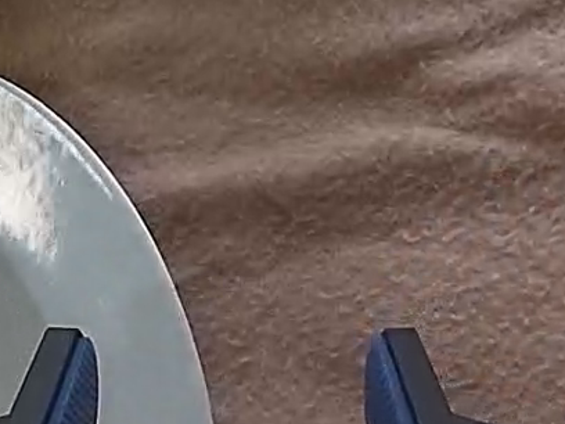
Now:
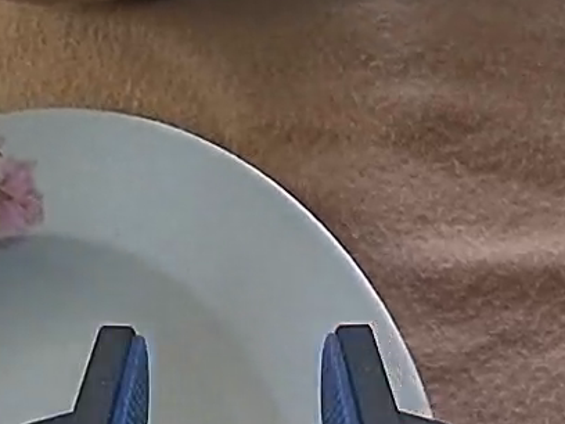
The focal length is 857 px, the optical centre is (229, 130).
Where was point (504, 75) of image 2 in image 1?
out of view
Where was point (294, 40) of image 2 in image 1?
out of view
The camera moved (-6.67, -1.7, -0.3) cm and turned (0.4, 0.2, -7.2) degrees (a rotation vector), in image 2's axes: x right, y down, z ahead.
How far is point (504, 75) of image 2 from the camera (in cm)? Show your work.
Match in image 1: out of view, so can't triangulate
Depth ≈ 19.8 cm
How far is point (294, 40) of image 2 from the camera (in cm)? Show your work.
Match in image 1: out of view, so can't triangulate
Depth ≈ 22.0 cm
